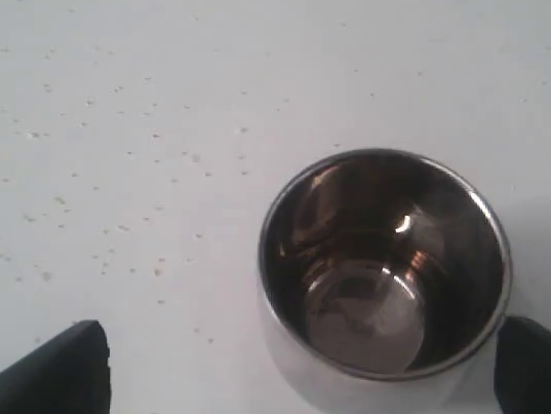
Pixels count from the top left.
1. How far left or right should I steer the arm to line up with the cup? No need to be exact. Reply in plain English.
The off-center distance of the cup from the gripper centerline is 4 centimetres right.
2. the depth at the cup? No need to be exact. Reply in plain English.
In this image, the depth of the cup is roughly 21 centimetres.
